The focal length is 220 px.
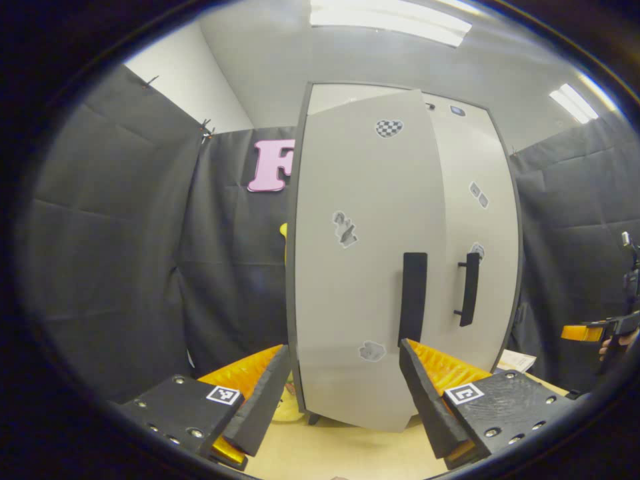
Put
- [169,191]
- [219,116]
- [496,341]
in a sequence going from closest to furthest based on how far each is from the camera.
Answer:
[496,341] → [169,191] → [219,116]

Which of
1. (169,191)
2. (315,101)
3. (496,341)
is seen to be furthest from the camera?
(169,191)

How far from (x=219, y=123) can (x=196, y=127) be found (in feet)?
2.883

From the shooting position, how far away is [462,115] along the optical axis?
39.0 cm

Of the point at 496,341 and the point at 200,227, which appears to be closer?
the point at 496,341

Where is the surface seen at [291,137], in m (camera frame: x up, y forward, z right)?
(0.609, 0.998, -0.167)

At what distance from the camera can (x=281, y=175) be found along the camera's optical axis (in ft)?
3.211

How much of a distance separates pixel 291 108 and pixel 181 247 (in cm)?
214.3

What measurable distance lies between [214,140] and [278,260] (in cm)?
88.7

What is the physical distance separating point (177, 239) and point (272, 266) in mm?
524

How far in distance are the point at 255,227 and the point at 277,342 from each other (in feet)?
2.032

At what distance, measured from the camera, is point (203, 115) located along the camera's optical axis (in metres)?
1.277

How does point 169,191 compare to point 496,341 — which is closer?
point 496,341

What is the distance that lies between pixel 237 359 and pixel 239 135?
136.3 centimetres

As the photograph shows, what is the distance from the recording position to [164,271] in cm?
77.9

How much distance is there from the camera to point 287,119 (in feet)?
7.447

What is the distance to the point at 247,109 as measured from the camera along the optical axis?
6.631 ft

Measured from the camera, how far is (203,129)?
0.966 metres

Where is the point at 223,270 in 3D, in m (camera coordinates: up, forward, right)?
(-0.158, 0.918, -0.458)

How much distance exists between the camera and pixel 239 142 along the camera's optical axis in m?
1.011

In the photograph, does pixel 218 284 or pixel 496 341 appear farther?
pixel 218 284

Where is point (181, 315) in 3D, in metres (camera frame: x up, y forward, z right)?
(-0.407, 0.823, -0.697)

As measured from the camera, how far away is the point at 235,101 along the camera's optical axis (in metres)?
1.742
